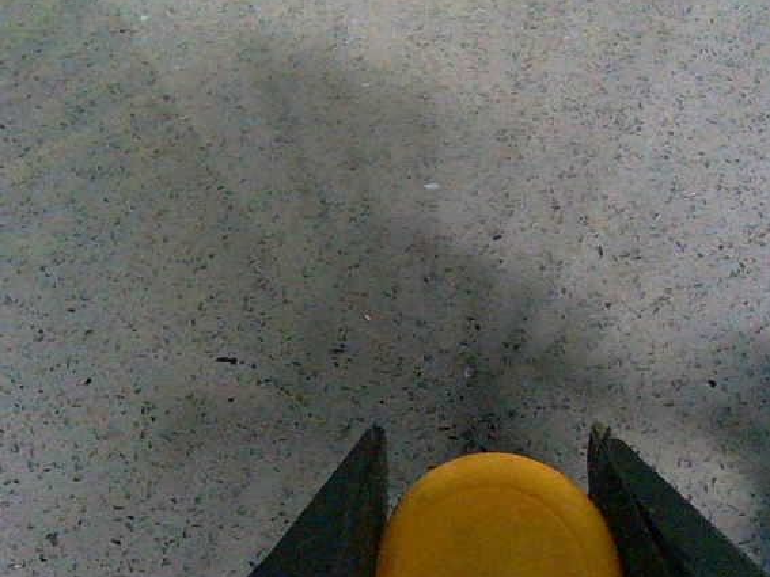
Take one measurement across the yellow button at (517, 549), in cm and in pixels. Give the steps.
Actual size ≈ 3.5 cm
Edges: (380, 549), (614, 549)
Apparent size = 614 − 380 = 234 px
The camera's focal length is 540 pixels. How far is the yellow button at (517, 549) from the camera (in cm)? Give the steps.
Distance from the camera = focal length × actual size / apparent size = 540 × 3.5 / 234 = 8.1 cm
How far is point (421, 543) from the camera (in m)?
0.08
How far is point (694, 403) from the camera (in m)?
0.16
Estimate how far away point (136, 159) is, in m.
0.21
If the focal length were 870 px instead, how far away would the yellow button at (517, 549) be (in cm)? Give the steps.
Distance from the camera = focal length × actual size / apparent size = 870 × 3.5 / 234 = 13.0 cm
